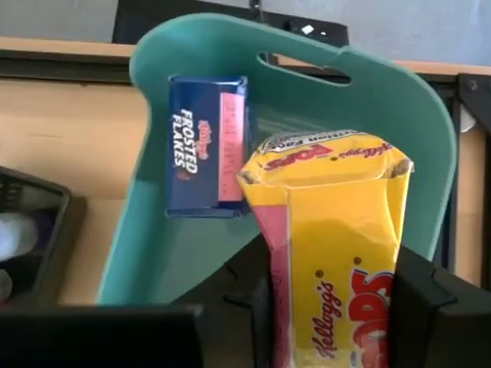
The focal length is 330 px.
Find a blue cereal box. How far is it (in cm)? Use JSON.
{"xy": [209, 122], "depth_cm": 16.9}
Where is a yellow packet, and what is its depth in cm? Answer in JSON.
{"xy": [323, 180], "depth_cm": 7.4}
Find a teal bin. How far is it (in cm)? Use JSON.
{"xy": [168, 251], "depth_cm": 26.4}
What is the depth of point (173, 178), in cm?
17.0
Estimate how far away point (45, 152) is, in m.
0.292
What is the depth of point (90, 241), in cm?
29.2
